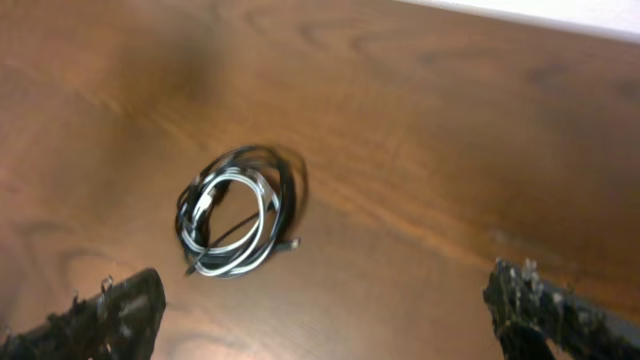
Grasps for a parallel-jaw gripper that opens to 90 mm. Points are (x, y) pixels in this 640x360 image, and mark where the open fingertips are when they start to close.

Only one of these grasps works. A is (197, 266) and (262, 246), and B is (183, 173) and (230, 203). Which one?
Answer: B

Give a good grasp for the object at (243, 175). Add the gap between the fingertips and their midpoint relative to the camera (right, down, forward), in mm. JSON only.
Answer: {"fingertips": [[214, 229], [245, 286]], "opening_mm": 83, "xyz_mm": [-104, 93, 385]}

